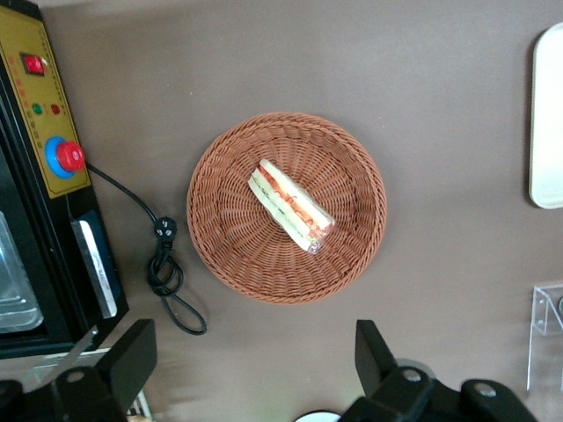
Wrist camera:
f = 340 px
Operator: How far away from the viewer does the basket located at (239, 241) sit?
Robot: Around 0.572 meters.
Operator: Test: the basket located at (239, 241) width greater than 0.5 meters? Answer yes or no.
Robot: No.
